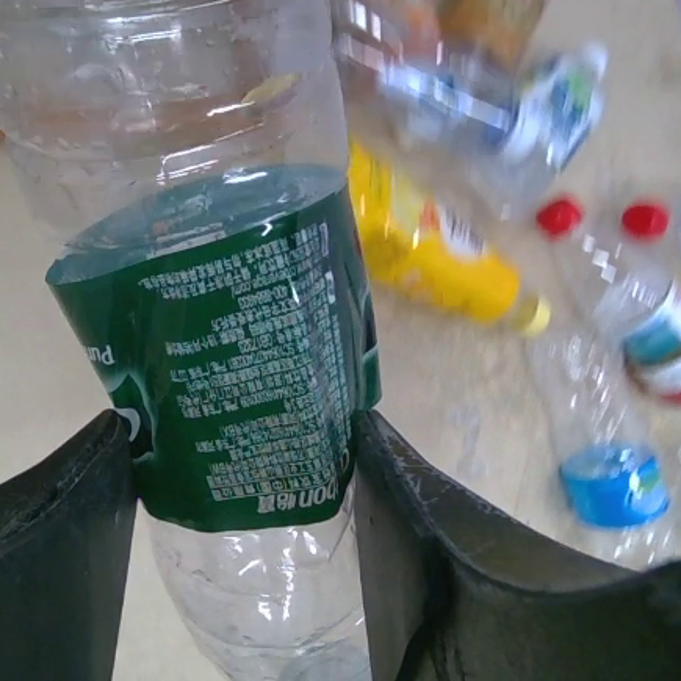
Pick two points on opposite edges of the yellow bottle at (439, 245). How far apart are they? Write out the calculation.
True span: about 5.5 cm
Edges: (405, 291), (459, 220)
Span in the image = sqrt((459 - 405)^2 + (291 - 220)^2) = 89 px
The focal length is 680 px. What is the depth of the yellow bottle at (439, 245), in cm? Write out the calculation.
Depth = focal length * true span / span in the image = 680 * 5.5 / 89 = 42.0 cm
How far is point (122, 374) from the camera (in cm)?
12.3
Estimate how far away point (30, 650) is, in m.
0.076
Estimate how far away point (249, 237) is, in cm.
11.4
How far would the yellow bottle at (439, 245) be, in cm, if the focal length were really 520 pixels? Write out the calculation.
Depth = focal length * true span / span in the image = 520 * 5.5 / 89 = 32.1 cm
